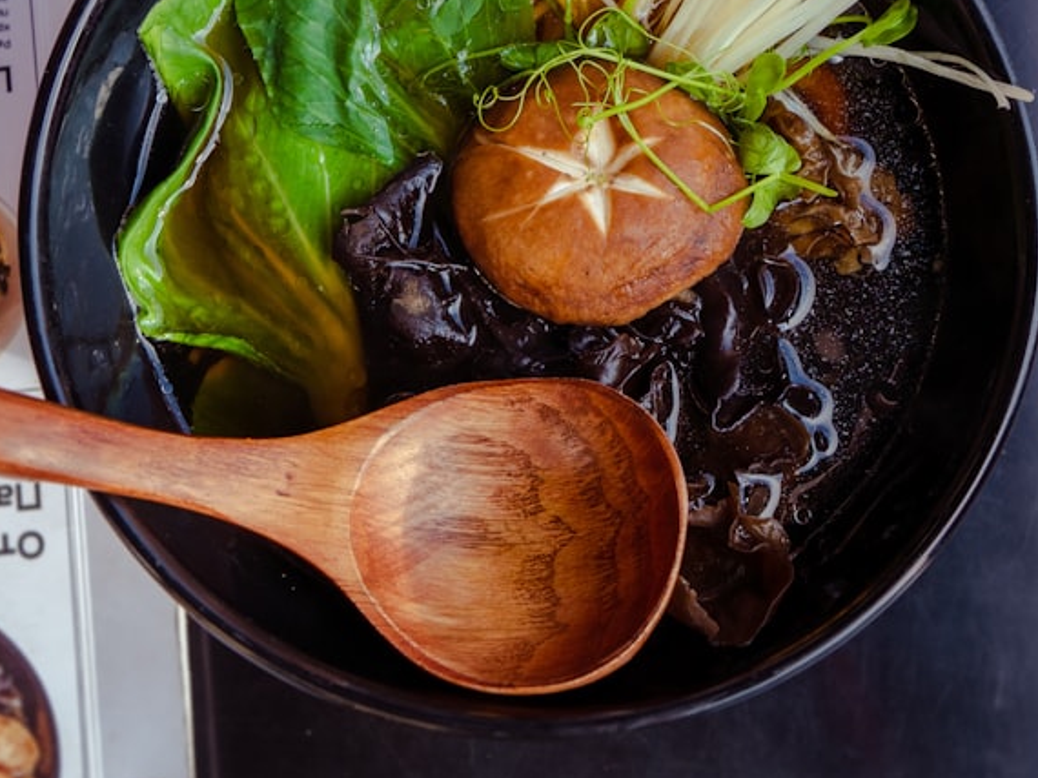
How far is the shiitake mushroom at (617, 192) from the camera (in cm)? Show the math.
Edge pixels: (451, 192), (748, 192)
True span ≈ 5.3 cm
Apparent span = 748 - 451 = 297 px
Focal length ≈ 1780 px
Depth = focal length × true span / apparent span = 1780 × 5.3 / 297 = 31.8 cm
